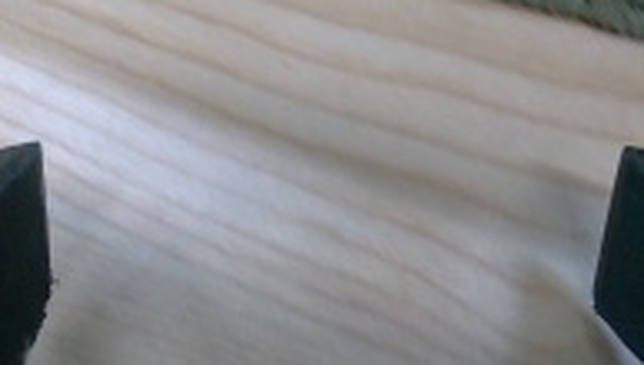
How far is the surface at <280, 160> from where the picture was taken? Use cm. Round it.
approximately 12 cm
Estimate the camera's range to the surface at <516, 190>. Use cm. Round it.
approximately 12 cm
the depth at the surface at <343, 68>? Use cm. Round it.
approximately 13 cm
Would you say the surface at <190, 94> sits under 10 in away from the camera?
yes
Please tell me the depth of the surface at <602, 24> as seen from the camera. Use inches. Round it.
approximately 5 in
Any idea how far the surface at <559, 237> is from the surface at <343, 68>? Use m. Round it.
approximately 0.05 m
